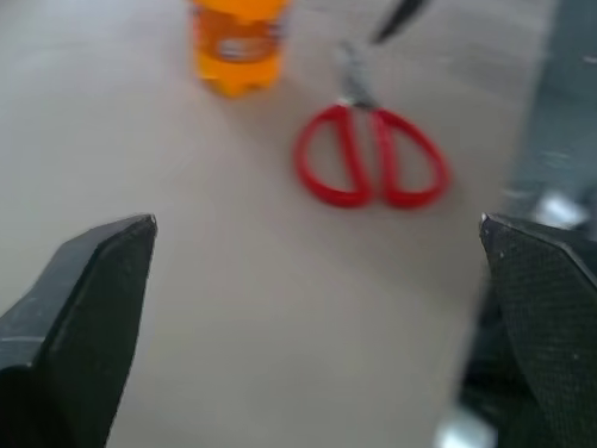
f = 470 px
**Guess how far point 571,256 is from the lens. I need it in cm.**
It's 7.5 cm away.

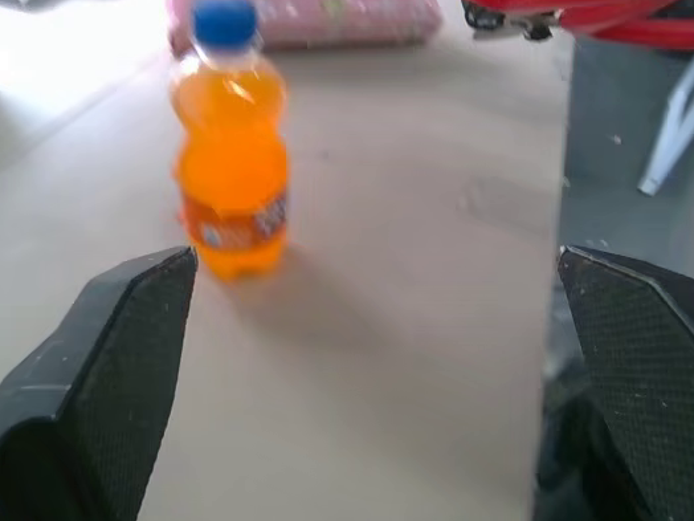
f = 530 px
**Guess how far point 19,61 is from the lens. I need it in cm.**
It's 46.2 cm away.

